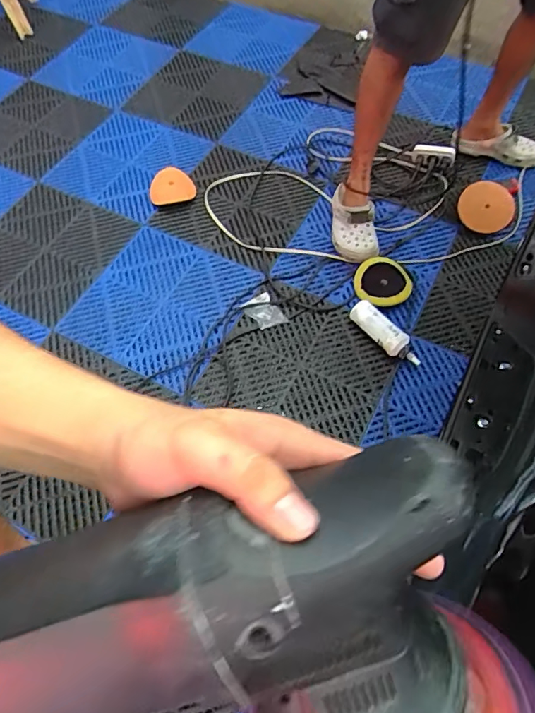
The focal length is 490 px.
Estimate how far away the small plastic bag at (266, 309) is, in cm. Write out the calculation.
Edges: (254, 297), (276, 326)
True size ≈ 9.2 cm
Size in the image = √((276 − 254)² + (326 − 297)²) = 36 px
Depth = focal length × true size ÷ size in the image = 490 × 9.2 ÷ 36 = 125.2 cm
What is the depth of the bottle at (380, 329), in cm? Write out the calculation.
Edges: (353, 306), (420, 364)
True size ≈ 21.1 cm
Size in the image = √((420 − 353)² + (364 − 306)²) = 89 px
Depth = focal length × true size ÷ size in the image = 490 × 21.1 ÷ 89 = 116.2 cm
